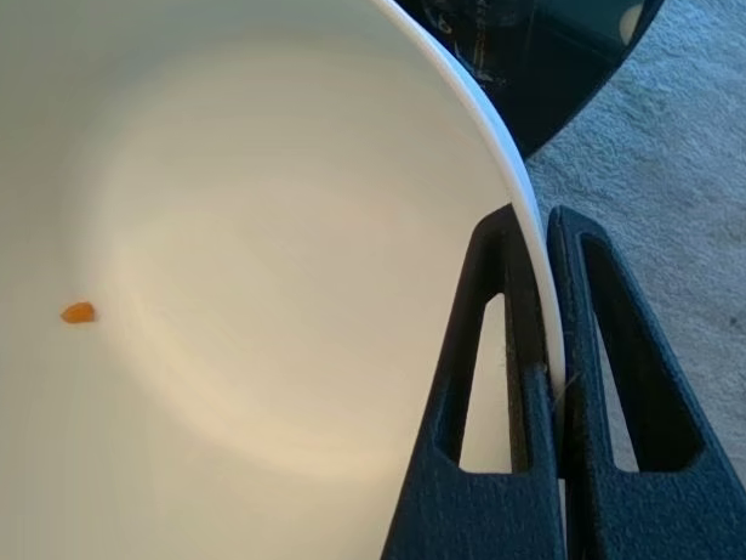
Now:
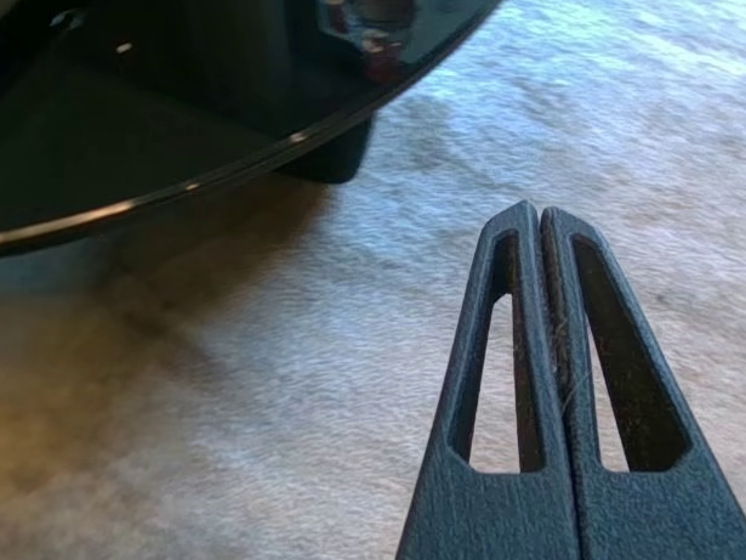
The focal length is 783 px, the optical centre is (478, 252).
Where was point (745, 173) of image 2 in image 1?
out of view
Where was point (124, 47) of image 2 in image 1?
hidden
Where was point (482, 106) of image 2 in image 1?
hidden
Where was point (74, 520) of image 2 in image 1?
hidden
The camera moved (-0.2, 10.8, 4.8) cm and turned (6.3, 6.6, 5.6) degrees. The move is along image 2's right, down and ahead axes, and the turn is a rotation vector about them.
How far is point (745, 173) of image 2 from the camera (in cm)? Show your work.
In image 1: out of view, so can't triangulate
Depth by eye: about 102.5 cm
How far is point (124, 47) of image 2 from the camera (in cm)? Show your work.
In image 1: hidden, so can't triangulate
Depth by eye: about 44.0 cm
